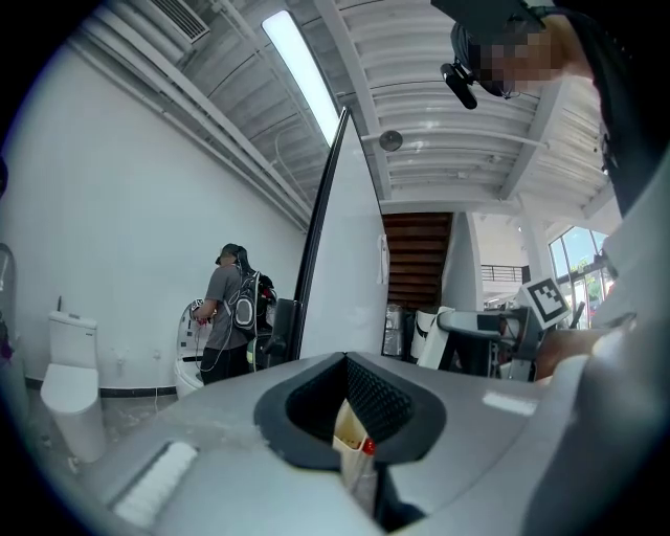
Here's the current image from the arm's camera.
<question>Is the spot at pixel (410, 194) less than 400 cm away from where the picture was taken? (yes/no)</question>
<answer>Yes</answer>
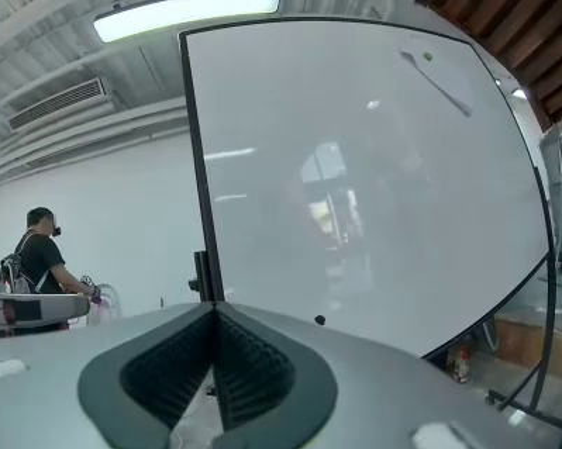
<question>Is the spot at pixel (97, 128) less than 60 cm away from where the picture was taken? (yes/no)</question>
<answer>No</answer>
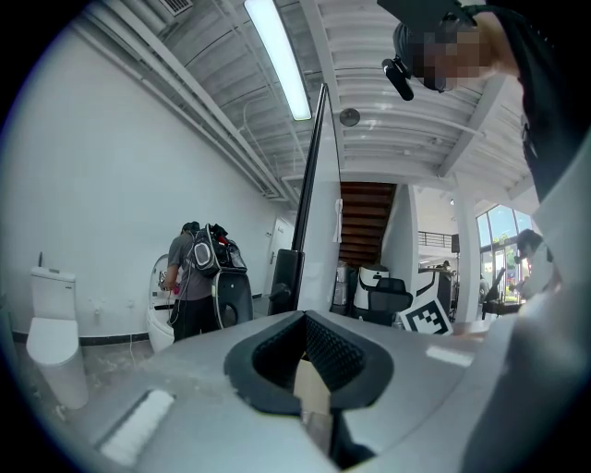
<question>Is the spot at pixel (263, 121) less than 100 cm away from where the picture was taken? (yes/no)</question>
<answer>No</answer>
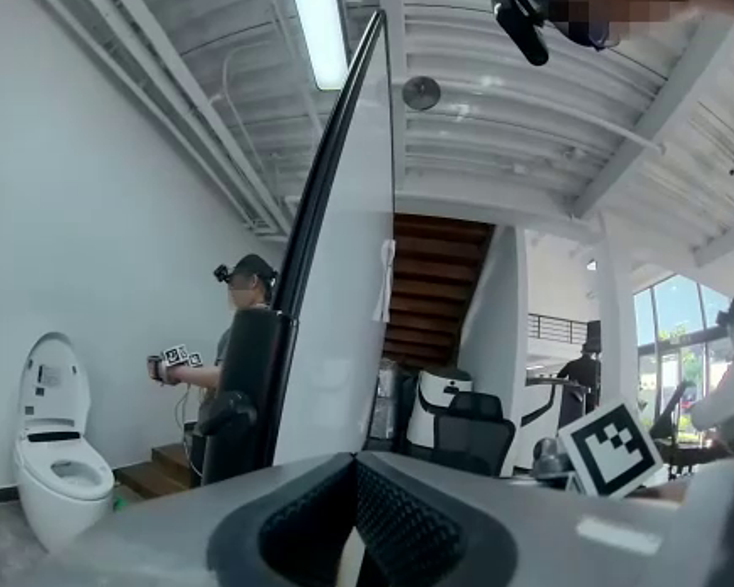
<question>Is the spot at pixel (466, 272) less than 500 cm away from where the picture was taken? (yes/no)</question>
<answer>Yes</answer>
